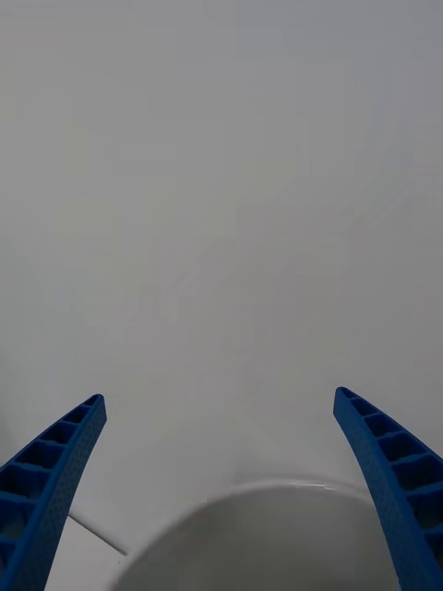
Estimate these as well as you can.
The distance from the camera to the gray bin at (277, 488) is 233 mm.
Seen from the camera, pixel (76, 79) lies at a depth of 250 mm.
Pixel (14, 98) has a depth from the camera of 295 mm.
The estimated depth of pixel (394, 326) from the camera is 182 mm.
